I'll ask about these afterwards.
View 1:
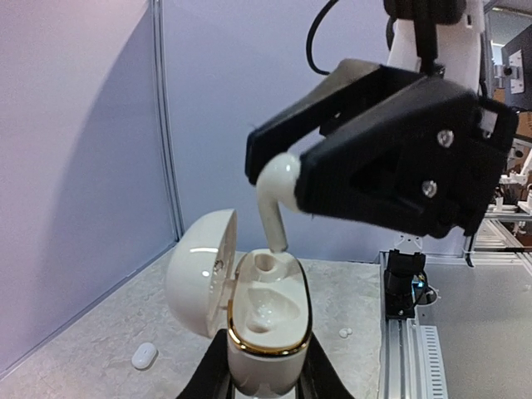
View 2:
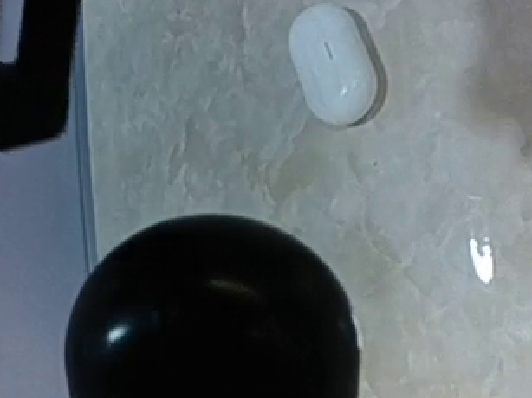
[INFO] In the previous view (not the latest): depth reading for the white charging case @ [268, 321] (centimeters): 6.8
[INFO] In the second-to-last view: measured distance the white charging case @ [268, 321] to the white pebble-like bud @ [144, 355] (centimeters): 54.4
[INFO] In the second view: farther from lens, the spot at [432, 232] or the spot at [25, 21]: spot at [432, 232]
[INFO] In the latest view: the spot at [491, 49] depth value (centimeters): 25.1
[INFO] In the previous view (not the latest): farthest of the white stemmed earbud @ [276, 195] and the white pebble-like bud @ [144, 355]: white pebble-like bud
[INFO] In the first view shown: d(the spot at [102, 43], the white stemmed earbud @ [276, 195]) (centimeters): 86.5
